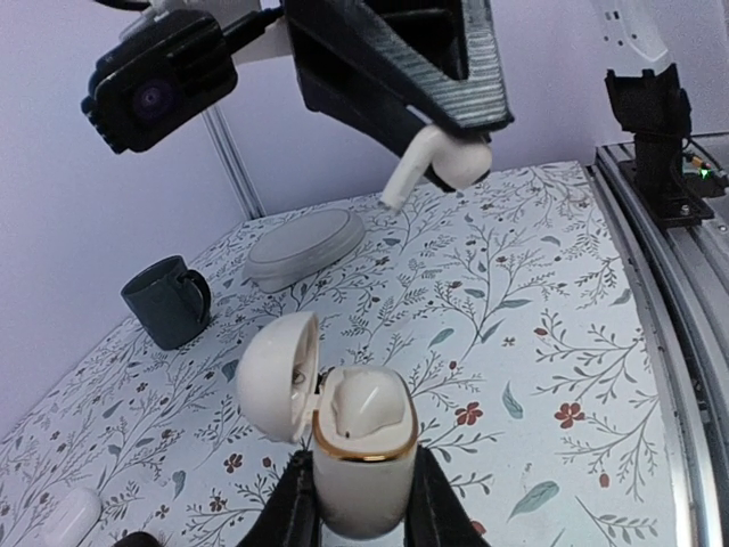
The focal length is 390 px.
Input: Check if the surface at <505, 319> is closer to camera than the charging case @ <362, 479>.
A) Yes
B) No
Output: B
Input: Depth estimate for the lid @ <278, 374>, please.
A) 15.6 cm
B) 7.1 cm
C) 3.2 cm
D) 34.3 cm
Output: B
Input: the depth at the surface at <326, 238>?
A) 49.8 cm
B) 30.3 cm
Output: A
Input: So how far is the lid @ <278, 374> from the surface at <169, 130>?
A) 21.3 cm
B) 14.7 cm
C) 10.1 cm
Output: C
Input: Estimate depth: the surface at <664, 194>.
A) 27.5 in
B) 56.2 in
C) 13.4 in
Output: C
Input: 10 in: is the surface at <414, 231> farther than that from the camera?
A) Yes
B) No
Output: A
